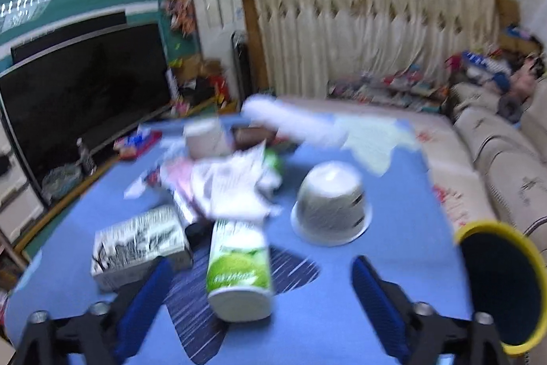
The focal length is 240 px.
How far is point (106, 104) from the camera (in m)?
1.483
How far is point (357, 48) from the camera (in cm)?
223.1
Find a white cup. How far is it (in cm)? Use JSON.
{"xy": [332, 210], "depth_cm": 23.3}
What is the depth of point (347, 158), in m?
0.365
